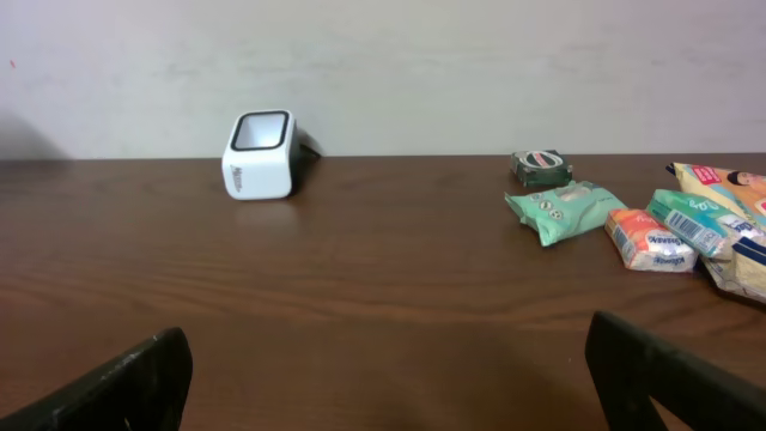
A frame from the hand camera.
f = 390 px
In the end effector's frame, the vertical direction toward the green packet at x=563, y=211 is down.
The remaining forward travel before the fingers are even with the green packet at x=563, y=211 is 11.4 inches.
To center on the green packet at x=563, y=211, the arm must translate right.
